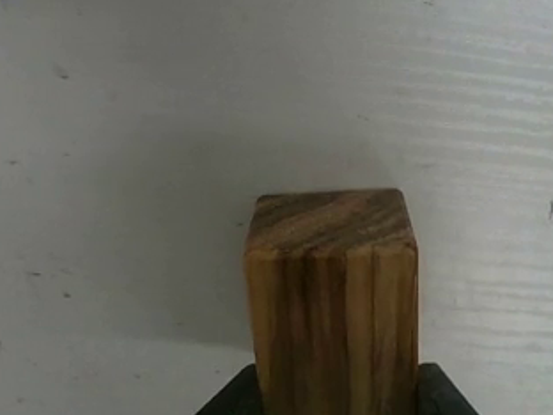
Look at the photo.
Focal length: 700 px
(1) I'd like the distance from the camera to pixel (x=309, y=373). Use millimetres.
Solution: 127mm.
(2) what depth is pixel (x=194, y=380) at
Use millimetres.
Solution: 164mm.
(3) What distance is pixel (x=420, y=188) from the camera at? Use millimetres.
Solution: 144mm.
(4) I want to know how far pixel (x=472, y=295) is from the camera. Use millimetres.
Solution: 152mm.
(5) How far off is pixel (x=314, y=119) from whoever took this picture? Use millimetres.
Solution: 141mm.
